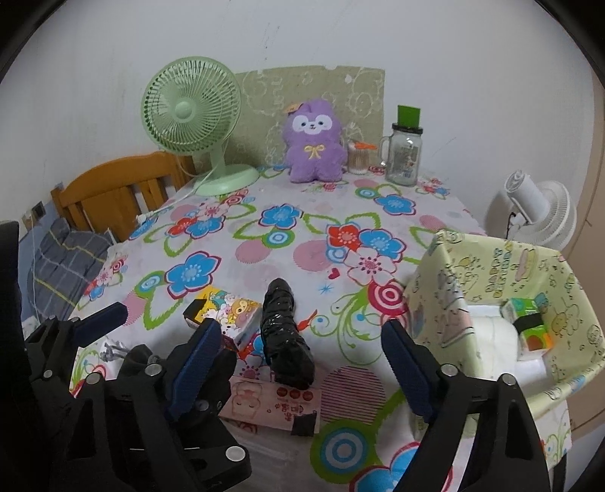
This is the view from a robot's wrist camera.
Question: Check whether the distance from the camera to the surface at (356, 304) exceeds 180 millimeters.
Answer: Yes.

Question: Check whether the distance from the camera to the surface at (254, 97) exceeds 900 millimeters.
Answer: No.

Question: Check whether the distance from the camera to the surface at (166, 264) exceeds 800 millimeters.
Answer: No.

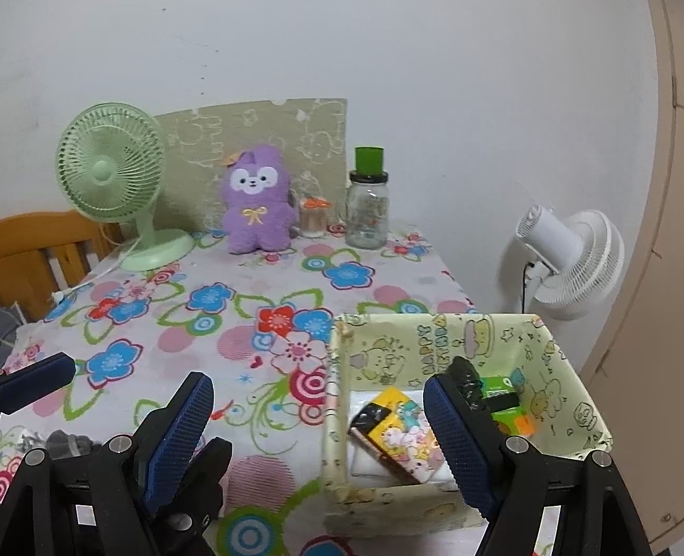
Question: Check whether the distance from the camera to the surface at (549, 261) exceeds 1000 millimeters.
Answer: No.

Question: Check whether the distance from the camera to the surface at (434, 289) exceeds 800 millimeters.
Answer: No.

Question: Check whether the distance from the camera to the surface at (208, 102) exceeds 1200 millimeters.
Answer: No.

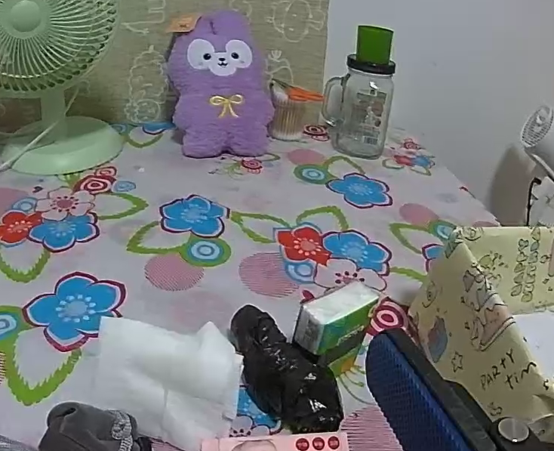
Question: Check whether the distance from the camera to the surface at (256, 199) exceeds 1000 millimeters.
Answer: No.

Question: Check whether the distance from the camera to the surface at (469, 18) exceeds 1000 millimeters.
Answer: No.

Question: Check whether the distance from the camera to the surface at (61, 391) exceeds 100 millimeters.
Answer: Yes.

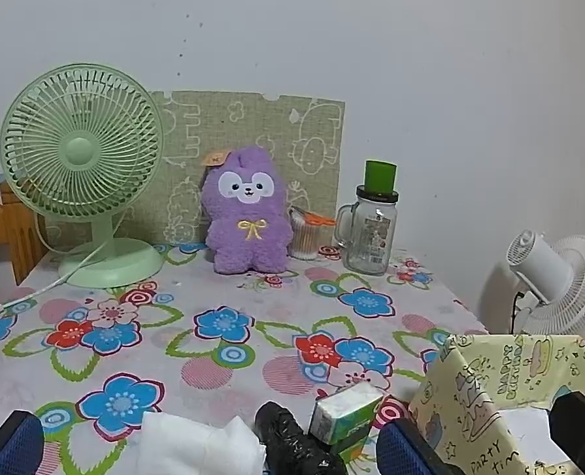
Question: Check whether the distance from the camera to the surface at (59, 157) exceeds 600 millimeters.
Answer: No.

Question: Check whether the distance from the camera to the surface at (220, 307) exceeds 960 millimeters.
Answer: No.

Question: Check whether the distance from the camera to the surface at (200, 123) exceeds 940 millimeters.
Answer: No.

